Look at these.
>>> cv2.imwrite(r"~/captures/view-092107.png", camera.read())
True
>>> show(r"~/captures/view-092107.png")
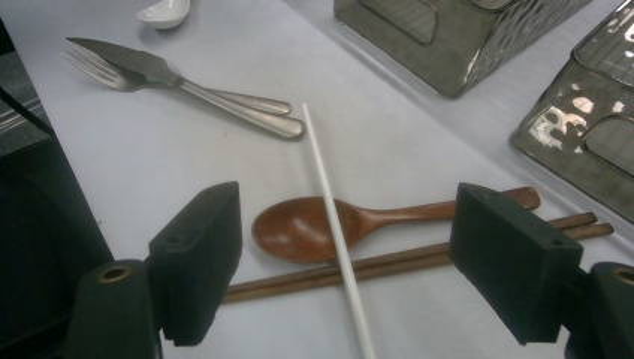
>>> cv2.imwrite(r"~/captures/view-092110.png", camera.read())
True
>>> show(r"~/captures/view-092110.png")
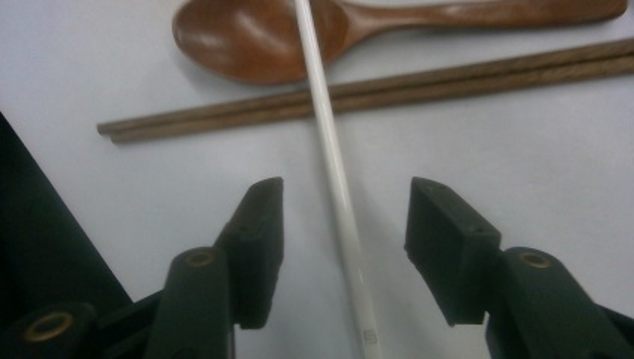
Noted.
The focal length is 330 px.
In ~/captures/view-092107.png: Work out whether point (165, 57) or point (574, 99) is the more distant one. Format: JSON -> {"estimate": "point (165, 57)"}
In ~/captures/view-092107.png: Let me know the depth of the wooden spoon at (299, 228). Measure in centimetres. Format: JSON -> {"estimate_cm": 19.1}
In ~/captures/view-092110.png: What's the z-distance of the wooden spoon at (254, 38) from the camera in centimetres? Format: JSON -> {"estimate_cm": 12.0}
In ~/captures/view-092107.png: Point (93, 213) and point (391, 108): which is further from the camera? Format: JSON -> {"estimate": "point (391, 108)"}
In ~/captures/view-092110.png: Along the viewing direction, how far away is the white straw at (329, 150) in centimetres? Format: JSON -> {"estimate_cm": 13.4}
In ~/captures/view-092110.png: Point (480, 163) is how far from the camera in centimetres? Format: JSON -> {"estimate_cm": 13.5}
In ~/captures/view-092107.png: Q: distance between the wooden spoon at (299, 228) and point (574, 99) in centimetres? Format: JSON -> {"estimate_cm": 17.4}
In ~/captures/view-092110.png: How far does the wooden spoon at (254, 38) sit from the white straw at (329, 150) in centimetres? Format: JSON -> {"estimate_cm": 5.1}
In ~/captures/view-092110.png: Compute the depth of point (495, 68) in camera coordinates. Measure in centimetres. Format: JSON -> {"estimate_cm": 13.4}
